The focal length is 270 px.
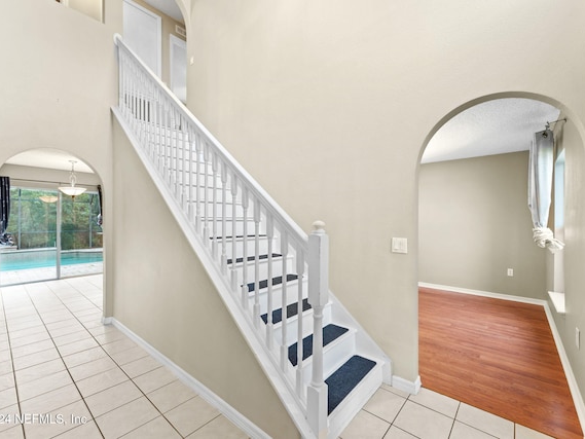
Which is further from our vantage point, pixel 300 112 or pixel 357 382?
pixel 300 112

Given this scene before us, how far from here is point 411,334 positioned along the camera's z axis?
198cm

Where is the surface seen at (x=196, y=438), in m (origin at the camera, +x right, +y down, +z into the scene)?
(-0.57, 1.32, 1.64)

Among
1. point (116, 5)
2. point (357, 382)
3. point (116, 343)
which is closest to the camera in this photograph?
point (357, 382)

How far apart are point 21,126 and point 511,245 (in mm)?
6738

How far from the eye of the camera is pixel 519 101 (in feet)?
8.27

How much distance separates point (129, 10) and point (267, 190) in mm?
4849

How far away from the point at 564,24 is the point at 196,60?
3974mm

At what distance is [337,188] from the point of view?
2366 millimetres

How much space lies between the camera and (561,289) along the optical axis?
334 centimetres

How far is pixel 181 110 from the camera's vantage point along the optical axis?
7.51 feet

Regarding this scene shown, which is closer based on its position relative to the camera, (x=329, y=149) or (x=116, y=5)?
(x=329, y=149)

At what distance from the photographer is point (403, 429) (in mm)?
1649

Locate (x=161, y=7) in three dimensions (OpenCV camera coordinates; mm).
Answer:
(-2482, -4058, 5234)

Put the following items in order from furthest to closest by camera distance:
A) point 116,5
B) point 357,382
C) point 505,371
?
point 116,5, point 505,371, point 357,382

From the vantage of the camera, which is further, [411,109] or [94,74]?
[94,74]

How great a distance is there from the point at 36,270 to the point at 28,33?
5715mm

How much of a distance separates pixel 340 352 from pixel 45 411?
2.07m

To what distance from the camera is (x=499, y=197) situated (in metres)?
4.50

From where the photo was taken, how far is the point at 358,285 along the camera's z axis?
225 cm

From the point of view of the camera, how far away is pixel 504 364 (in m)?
2.40

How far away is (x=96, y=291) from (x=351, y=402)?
5227mm

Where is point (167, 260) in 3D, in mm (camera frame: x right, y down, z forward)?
(-1056, 348, 2317)
